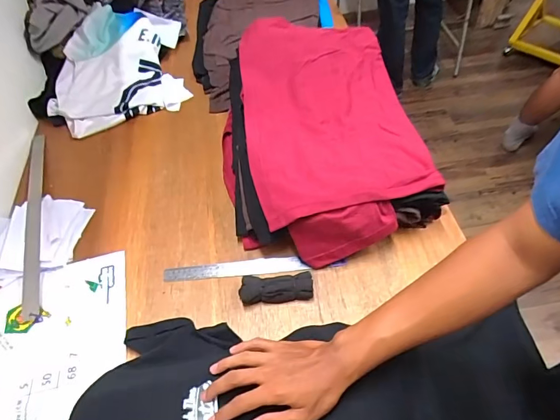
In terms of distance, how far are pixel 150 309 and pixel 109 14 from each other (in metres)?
0.831

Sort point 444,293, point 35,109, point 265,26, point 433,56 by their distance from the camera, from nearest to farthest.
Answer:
point 444,293, point 265,26, point 35,109, point 433,56

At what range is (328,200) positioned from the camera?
640 millimetres

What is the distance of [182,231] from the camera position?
2.545ft

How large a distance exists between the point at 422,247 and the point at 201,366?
1.505ft

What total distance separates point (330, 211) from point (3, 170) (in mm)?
716

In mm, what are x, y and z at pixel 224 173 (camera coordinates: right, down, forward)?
(-123, -81, 861)

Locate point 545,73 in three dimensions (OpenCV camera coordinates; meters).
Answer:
(1.574, -0.808, 2.301)

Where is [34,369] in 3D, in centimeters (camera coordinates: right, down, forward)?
(-39.5, 25.6, 62.5)

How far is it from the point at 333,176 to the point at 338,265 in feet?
0.537

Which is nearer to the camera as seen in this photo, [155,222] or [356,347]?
[356,347]

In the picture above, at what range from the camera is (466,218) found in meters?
1.704

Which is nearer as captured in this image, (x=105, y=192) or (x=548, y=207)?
(x=548, y=207)

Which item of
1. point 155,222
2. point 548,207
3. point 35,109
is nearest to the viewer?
point 548,207

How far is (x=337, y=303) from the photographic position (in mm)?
679

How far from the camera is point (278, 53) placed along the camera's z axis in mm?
869

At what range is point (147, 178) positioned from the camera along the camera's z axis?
33.23 inches

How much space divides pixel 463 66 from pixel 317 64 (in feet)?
6.587

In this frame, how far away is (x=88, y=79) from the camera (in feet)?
3.356

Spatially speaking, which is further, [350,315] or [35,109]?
[35,109]

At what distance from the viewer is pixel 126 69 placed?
1048mm

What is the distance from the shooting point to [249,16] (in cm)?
117.7

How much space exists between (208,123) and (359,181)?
18.65 inches
